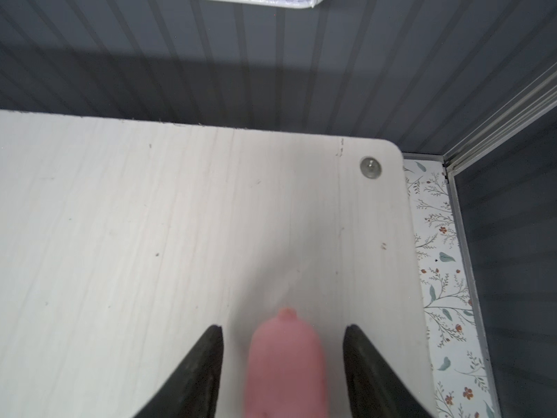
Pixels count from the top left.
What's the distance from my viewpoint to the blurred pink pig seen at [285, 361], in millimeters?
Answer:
The depth is 81 millimeters.
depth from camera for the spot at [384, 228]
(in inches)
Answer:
The depth is 4.8 inches.
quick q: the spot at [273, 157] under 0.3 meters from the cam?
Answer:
Yes
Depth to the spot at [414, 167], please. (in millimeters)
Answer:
Close to 525 millimeters.
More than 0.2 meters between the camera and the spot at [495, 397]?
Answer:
Yes
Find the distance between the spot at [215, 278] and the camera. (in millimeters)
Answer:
Its depth is about 113 millimeters.
